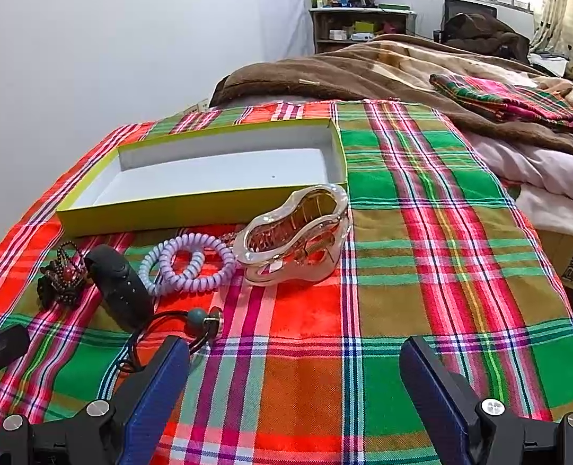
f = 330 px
Q1. How far apart are the spot at (544, 387) and the spot at (194, 105) in real space, point to point?
A1. 150.5 cm

Q2. Find the distance between the spot at (510, 369) and the spot at (262, 355).
A2. 14.4 cm

Q3. Do you think the spot at (515, 374) or the spot at (194, 105) is closer to the camera?
A3. The spot at (515, 374)

Q4. What's the straight distance from the spot at (515, 374) over to the spot at (546, 359)?
A4. 2.7 cm

Q5. The spot at (510, 369) is how far from the camera?
A5. 14.1 cm

Q6. Depth reading at the spot at (546, 359)?
A6. 13.8 cm

Q7. Estimate the distance from the camera to the spot at (165, 15).
A7. 103.5 cm

